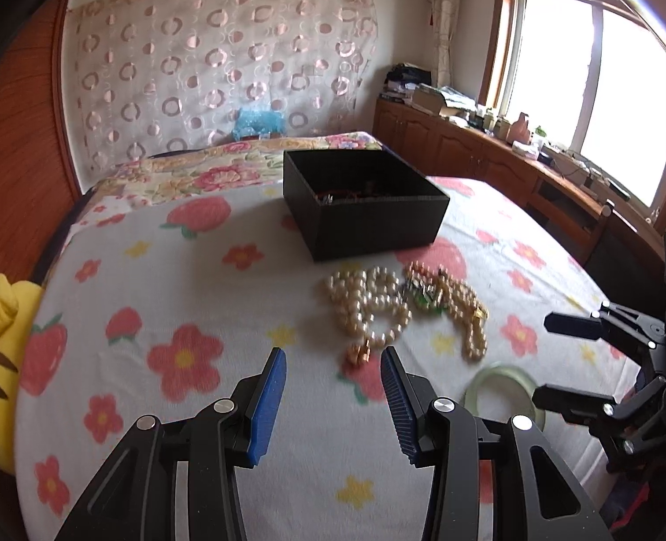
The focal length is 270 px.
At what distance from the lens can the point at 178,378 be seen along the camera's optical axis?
138 millimetres

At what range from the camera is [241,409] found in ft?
0.24

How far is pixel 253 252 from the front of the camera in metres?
0.23

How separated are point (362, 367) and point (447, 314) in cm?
8.6

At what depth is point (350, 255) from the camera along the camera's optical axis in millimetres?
232

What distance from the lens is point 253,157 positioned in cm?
113.4

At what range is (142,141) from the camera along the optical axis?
4.747 feet

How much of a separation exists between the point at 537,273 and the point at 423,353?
0.688 feet

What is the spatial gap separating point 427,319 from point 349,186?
0.19 metres

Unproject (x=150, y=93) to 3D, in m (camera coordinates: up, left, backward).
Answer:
(1.244, 1.248, -1.245)

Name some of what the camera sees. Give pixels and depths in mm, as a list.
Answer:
- bedsheet [158, 295]: 183 mm

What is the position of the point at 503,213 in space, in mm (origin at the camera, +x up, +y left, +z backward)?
(93, -265, -358)

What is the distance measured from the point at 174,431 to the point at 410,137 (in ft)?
6.83

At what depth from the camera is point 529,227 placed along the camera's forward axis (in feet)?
1.12

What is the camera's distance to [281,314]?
0.18 m

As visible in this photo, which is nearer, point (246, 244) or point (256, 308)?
point (256, 308)

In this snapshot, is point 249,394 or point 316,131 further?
point 316,131

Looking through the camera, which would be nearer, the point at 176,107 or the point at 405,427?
the point at 405,427
